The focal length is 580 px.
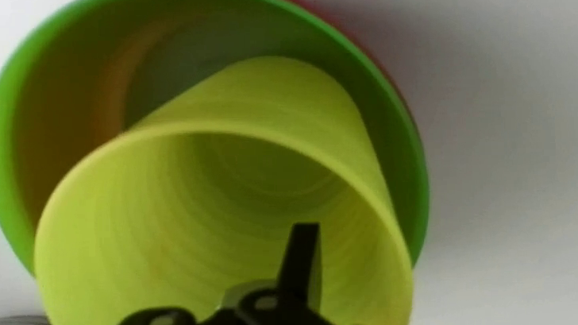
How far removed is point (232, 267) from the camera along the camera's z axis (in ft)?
0.613

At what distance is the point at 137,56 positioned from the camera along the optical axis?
0.195m

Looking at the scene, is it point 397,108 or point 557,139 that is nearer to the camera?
point 397,108

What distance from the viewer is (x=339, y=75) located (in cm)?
18.7

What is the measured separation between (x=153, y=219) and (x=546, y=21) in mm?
134

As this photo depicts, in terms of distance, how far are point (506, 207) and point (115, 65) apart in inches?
5.59

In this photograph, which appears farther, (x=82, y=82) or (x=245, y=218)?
(x=245, y=218)

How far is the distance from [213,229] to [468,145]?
0.091 metres

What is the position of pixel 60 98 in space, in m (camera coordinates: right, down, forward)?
(-0.064, -0.018, 0.178)

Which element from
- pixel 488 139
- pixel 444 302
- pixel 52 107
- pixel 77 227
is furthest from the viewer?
pixel 444 302

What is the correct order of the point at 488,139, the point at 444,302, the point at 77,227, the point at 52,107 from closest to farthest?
the point at 77,227 → the point at 52,107 → the point at 488,139 → the point at 444,302

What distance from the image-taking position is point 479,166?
0.201 m

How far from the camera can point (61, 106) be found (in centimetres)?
18.0

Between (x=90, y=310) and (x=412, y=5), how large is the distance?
4.95 inches

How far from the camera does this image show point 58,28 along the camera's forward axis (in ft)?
0.477

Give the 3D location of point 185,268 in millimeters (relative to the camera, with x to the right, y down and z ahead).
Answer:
(-30, 31, 176)

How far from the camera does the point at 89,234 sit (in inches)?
5.78

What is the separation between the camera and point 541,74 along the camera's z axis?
0.184 metres

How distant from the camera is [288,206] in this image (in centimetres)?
20.9

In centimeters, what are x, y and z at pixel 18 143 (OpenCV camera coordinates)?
(-7.2, -0.5, 17.0)

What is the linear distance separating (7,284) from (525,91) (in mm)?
220

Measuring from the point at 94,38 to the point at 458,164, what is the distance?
0.122m

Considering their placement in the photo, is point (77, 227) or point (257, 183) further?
point (257, 183)
